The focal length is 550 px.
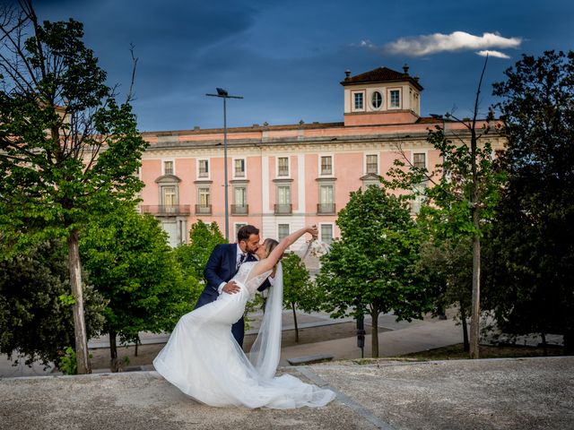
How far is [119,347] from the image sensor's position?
68.5 feet

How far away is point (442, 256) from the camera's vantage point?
17500 millimetres

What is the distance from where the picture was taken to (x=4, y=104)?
874 cm

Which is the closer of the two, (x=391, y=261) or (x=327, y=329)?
(x=391, y=261)

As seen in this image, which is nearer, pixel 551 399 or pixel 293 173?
pixel 551 399

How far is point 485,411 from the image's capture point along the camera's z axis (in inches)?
224

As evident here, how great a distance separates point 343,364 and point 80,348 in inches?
174

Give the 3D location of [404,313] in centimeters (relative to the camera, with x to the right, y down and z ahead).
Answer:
(375, 318, 1778)

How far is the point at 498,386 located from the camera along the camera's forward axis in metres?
6.65

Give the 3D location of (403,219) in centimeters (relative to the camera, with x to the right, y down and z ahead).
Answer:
(374, 16, 1789)

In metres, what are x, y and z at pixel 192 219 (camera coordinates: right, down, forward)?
(-8.37, 0.36, 49.09)

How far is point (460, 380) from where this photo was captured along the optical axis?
6906 mm

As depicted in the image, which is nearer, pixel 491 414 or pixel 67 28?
pixel 491 414

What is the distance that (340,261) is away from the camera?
701 inches

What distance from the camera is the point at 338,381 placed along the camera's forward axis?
6758mm

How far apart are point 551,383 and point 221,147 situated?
42.4 m

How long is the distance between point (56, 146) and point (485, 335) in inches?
518

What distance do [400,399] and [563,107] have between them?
391 inches

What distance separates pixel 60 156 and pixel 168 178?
133 ft

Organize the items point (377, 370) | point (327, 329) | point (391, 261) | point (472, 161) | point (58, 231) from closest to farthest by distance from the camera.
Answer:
point (377, 370), point (58, 231), point (472, 161), point (391, 261), point (327, 329)

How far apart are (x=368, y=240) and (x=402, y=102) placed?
30.5m

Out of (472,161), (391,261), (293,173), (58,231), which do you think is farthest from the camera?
(293,173)

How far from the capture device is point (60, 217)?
9.11 metres
